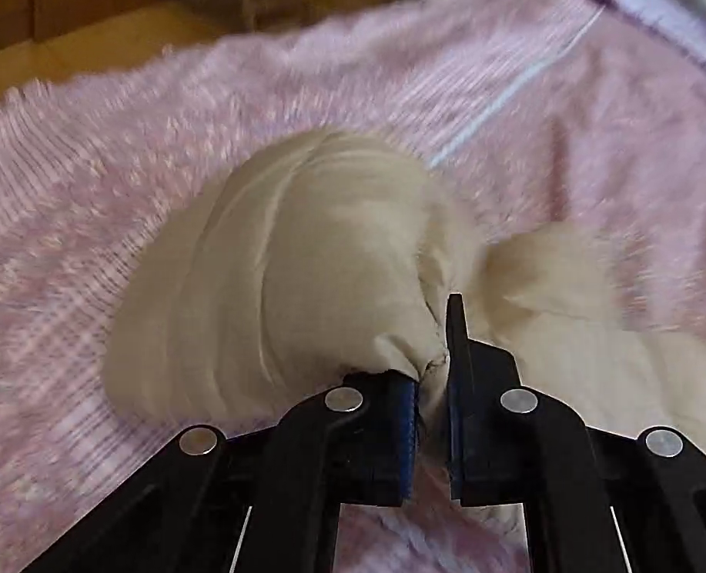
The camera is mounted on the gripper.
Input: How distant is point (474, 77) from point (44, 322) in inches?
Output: around 18.1 in
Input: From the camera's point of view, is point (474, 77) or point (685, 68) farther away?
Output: point (685, 68)
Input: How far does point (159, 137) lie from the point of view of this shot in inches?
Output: around 11.3 in
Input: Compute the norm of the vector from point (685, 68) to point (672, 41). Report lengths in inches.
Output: around 8.4 in
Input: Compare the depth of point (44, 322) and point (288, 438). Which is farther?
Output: point (44, 322)
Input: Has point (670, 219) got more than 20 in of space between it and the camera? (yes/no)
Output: no
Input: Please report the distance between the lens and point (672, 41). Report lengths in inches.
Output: around 36.5 in
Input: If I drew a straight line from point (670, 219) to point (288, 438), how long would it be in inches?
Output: around 17.5 in
